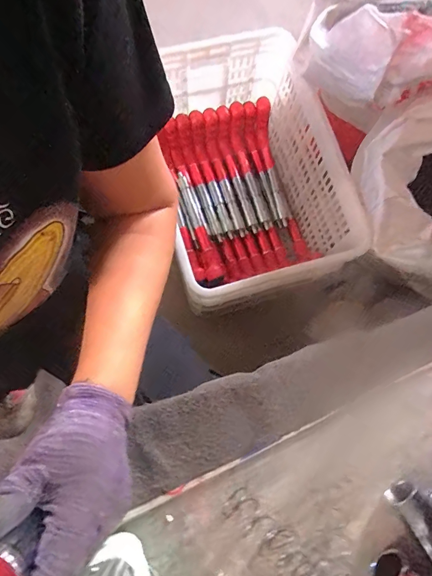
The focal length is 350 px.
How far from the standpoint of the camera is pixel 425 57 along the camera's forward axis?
1.708ft

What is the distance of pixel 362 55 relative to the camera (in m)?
0.56

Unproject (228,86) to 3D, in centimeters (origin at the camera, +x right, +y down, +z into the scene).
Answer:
(3.3, -50.6, 88.0)

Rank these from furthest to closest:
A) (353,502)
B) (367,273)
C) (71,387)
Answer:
(367,273)
(353,502)
(71,387)

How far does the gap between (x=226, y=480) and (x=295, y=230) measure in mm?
749

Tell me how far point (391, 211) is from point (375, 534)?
470mm

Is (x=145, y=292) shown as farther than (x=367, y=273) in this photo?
No

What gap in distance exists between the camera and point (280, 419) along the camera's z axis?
294 mm

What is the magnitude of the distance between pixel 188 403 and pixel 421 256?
1.468 feet

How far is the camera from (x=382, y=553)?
0.905 feet

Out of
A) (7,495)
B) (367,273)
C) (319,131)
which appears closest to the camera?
(7,495)

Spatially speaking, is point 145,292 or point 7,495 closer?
point 7,495

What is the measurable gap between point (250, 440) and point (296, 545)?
83 millimetres

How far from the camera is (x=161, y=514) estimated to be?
0.912 feet

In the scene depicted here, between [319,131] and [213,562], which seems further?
[319,131]

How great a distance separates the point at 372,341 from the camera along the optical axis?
1.050 ft

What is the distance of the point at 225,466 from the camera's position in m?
0.29

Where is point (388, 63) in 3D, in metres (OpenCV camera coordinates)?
(0.262, -0.340, 0.532)

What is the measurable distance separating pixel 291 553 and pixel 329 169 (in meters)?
0.66

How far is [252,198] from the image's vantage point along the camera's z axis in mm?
937

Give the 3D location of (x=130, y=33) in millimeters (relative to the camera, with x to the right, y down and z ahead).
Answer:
(-50, -149, 205)

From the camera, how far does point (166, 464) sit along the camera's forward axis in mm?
286

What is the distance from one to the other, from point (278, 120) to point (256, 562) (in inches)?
36.24
